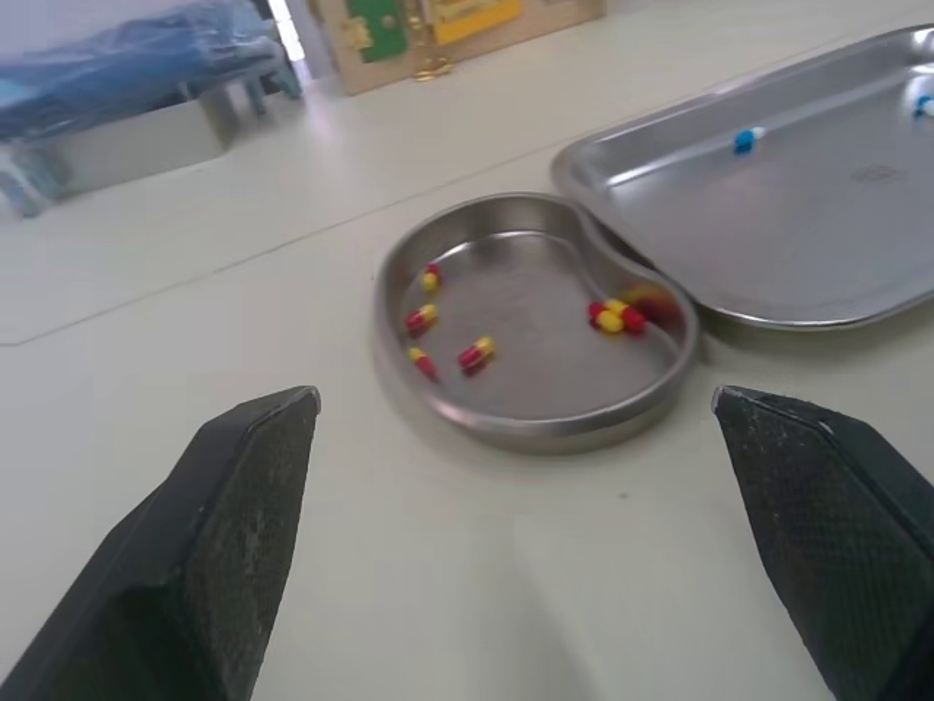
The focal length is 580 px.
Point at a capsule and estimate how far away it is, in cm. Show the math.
Pixel: (482, 351)
Endpoints: (461, 367), (492, 342)
Span in pixels = √((492 − 461)² + (367 − 342)²) = 40 px
True span ≈ 1.6 cm
Distance from the camera = focal length × true span / span in pixels = 580 × 1.6 / 40 = 23.2 cm
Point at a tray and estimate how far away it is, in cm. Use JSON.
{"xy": [565, 387], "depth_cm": 22.3}
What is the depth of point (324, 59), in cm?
62.1
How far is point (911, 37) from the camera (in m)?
0.359
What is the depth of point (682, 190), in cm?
31.3
